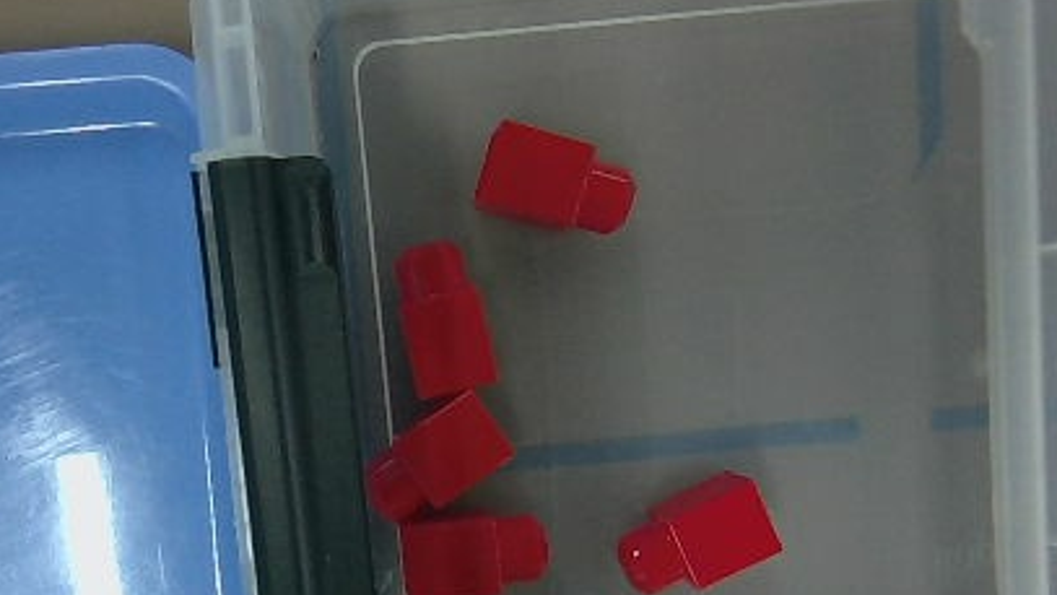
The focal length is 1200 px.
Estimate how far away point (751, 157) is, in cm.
48.8
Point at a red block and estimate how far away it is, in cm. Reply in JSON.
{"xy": [705, 531], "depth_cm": 46.8}
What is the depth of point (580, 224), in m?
0.46
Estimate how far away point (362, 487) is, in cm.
33.0
